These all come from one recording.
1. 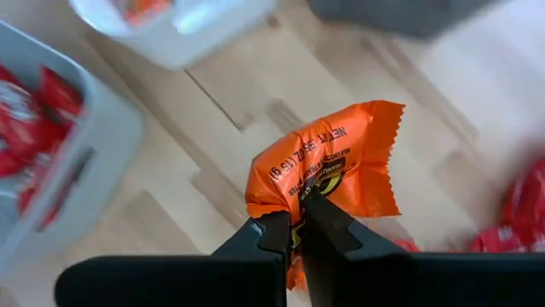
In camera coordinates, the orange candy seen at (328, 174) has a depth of 10.2 cm.
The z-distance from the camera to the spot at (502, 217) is 21.8 cm.
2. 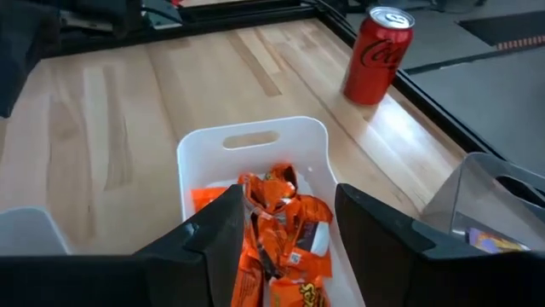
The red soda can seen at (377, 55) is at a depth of 34.7 cm.
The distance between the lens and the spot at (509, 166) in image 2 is 25.5 cm.
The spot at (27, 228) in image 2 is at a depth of 19.9 cm.
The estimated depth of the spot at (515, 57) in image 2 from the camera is 233.4 cm.
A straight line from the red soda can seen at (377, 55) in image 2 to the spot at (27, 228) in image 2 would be 38.6 cm long.
